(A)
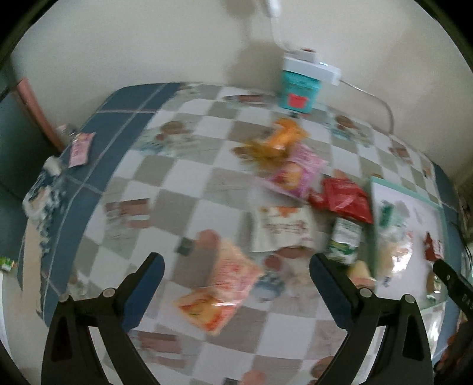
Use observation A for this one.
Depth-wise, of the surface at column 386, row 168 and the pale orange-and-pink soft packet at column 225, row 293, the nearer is the pale orange-and-pink soft packet at column 225, row 293.
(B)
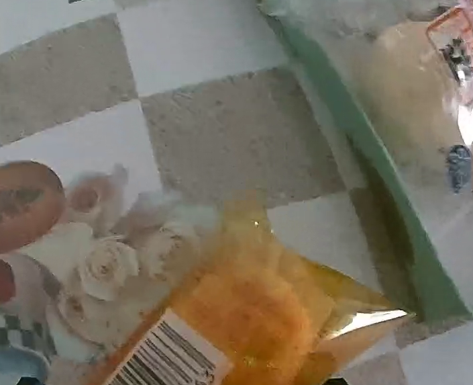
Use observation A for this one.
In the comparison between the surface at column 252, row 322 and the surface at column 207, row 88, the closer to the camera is the surface at column 252, row 322.
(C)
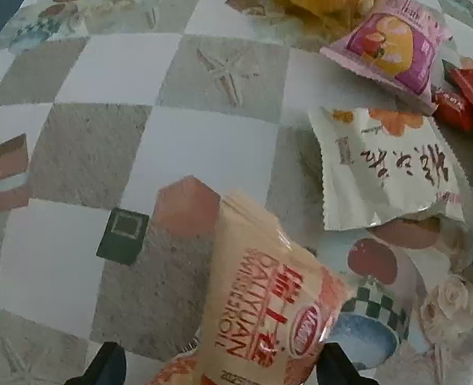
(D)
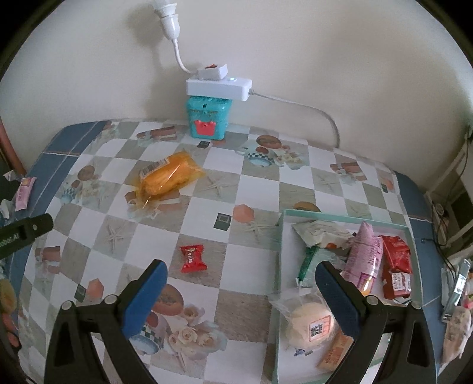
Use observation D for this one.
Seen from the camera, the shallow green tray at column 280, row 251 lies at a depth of 21.7 cm.
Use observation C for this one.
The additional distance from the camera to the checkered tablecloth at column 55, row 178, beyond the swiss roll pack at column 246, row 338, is 6.0 cm.
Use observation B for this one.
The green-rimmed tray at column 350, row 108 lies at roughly 13.9 cm from the camera.
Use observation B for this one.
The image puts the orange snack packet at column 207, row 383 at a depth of 9.6 cm.
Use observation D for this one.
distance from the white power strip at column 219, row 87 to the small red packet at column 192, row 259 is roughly 27.1 cm
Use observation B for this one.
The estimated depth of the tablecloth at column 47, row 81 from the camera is 17.2 cm.
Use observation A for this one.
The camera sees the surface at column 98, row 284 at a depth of 19.6 cm.
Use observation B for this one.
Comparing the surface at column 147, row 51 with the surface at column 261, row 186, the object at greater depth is the surface at column 147, row 51.
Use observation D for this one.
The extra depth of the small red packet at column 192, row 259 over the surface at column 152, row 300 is 12.0 cm.
